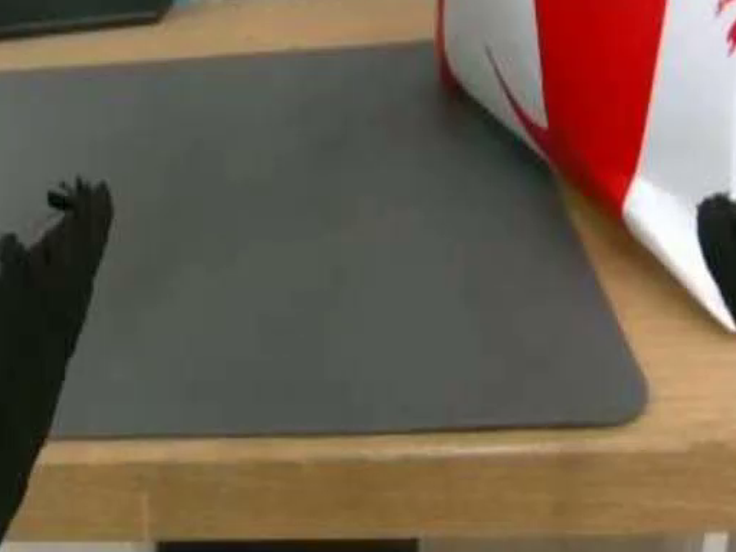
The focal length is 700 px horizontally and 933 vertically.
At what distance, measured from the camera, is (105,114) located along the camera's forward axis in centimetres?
43.4

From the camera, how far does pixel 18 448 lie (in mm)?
96

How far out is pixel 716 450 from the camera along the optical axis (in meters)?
0.19

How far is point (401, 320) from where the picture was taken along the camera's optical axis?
232 millimetres

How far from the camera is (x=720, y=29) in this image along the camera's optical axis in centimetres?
21.1

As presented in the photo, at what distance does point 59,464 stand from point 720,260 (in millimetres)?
161

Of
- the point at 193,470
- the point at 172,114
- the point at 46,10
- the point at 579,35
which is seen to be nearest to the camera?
the point at 193,470

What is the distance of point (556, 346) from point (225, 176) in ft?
0.59

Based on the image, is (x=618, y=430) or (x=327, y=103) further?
(x=327, y=103)

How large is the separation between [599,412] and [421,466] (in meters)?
0.05

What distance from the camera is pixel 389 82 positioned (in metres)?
0.45

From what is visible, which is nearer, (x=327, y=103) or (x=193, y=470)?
(x=193, y=470)

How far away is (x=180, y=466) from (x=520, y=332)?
108 mm

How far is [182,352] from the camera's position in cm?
22.3

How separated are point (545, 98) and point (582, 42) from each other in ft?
0.09

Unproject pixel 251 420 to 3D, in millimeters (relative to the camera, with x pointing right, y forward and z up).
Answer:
(-33, 196, -30)

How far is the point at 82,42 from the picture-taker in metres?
0.66

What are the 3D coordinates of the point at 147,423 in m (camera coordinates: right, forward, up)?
(-0.062, 0.196, -0.031)

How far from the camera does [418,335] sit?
225mm

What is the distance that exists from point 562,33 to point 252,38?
415 mm

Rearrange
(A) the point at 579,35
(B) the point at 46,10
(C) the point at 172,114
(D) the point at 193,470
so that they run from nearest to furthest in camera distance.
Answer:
(D) the point at 193,470
(A) the point at 579,35
(C) the point at 172,114
(B) the point at 46,10

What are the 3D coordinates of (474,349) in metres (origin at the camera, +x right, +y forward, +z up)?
(0.033, 0.218, -0.017)

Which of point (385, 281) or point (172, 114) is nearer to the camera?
point (385, 281)
